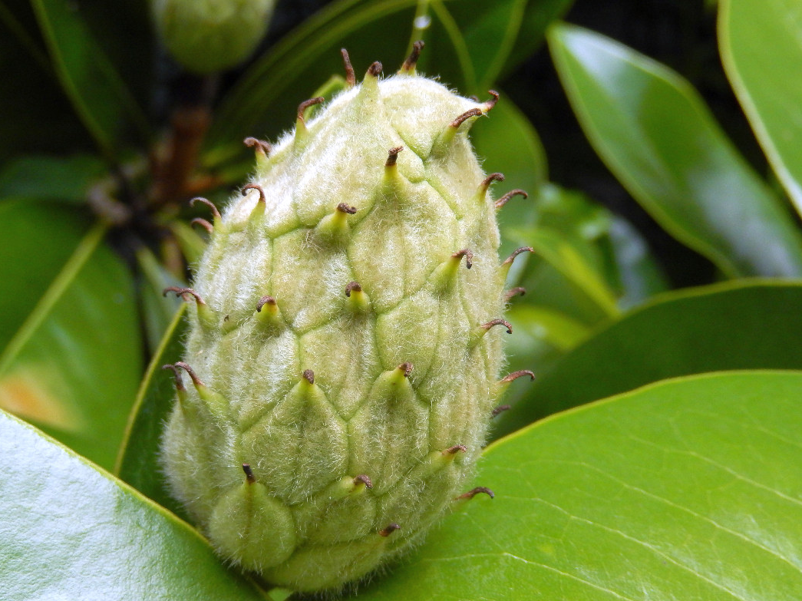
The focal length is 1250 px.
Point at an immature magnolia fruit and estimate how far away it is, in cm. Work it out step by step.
Position in the image: (344, 340)
Endpoints: (280, 584), (419, 47)
Size in pixels = sqrt((419 - 280)^2 + (584 - 47)^2) = 555 px
Actual size ≈ 7.2 cm
Depth = focal length * actual size / size in pixels = 1250 * 7.2 / 555 = 16.2 cm
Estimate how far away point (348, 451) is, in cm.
16.2
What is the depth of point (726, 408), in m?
0.197
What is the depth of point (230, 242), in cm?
16.7
